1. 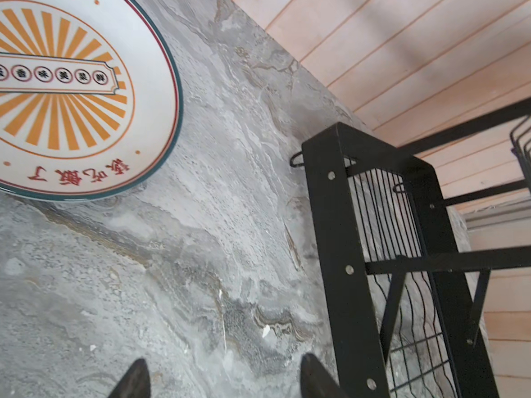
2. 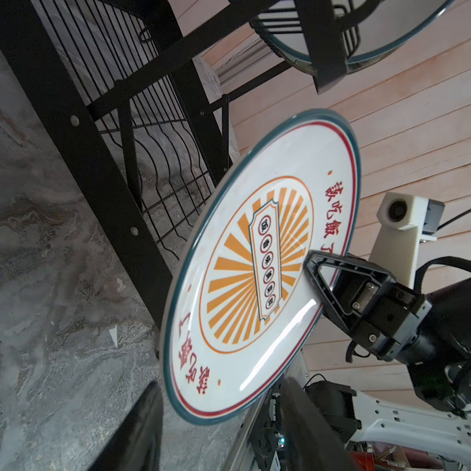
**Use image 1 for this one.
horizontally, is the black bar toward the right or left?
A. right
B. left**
A

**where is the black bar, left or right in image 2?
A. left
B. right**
A

